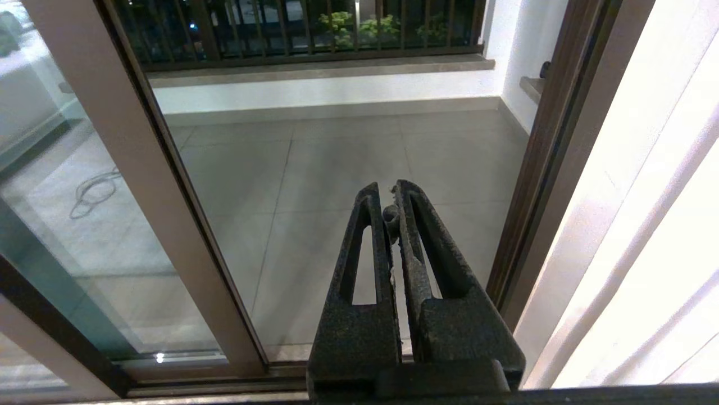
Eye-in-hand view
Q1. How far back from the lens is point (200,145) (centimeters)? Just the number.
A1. 191.6

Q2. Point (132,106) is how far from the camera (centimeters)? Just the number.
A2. 46.7

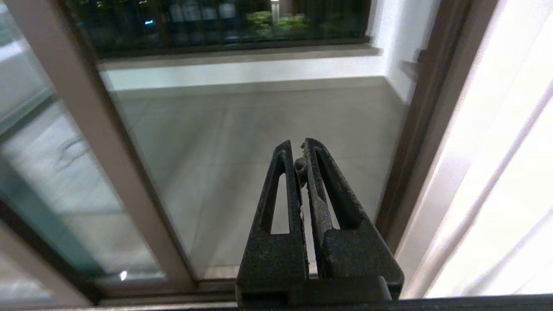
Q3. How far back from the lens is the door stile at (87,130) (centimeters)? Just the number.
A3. 53.5

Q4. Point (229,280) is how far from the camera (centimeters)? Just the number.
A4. 104.3

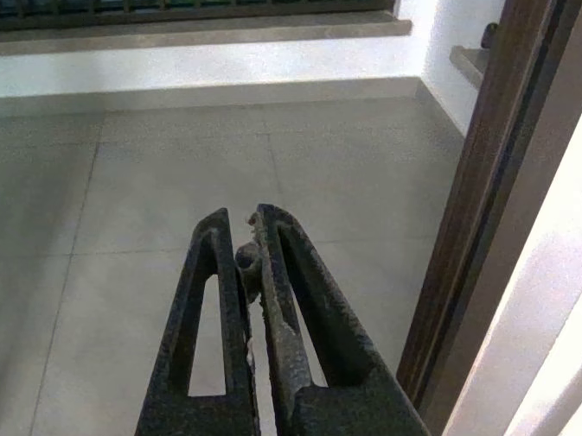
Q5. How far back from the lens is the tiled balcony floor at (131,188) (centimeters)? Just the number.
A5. 167.5

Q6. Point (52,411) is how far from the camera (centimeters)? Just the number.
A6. 111.1

